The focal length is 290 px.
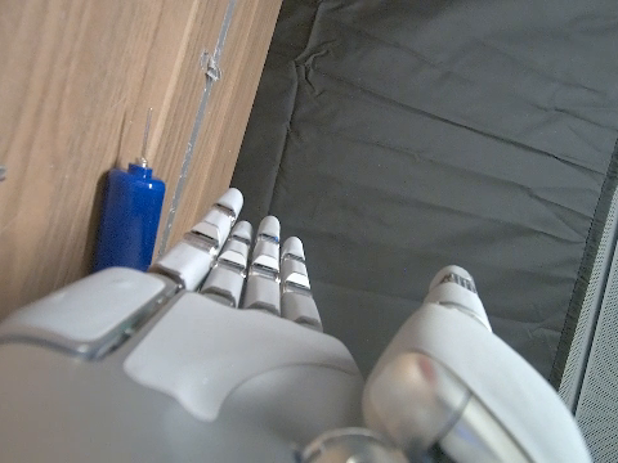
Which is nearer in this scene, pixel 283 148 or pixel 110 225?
pixel 110 225

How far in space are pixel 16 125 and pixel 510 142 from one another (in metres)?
0.805

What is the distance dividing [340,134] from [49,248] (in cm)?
53.9

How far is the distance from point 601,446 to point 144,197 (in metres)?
1.683

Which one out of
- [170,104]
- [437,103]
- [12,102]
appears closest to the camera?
[12,102]

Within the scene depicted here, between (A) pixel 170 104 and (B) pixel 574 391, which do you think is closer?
(A) pixel 170 104

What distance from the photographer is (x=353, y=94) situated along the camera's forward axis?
611mm

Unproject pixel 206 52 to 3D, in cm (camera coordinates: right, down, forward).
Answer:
(-10.2, -16.5, 28.8)

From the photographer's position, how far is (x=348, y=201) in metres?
0.612

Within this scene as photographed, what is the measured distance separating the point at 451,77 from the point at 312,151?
1.128 feet

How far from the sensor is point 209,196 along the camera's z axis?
43.9 centimetres

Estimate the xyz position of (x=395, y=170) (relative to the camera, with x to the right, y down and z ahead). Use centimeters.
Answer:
(18.6, -12.1, 62.5)

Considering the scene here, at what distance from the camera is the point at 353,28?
0.611 metres

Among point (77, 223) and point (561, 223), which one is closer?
point (77, 223)

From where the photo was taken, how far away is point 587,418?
1135mm

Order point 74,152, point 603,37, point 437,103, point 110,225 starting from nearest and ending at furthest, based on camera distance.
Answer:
point 74,152
point 110,225
point 437,103
point 603,37

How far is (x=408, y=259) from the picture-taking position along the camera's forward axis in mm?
632

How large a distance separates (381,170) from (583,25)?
57.0 centimetres

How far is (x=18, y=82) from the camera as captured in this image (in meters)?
0.113

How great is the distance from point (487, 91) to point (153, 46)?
0.700 metres

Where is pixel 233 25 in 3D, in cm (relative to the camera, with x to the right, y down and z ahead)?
(-9.0, -22.6, 34.6)

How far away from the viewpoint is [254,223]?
0.586m

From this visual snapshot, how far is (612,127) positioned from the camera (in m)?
0.695
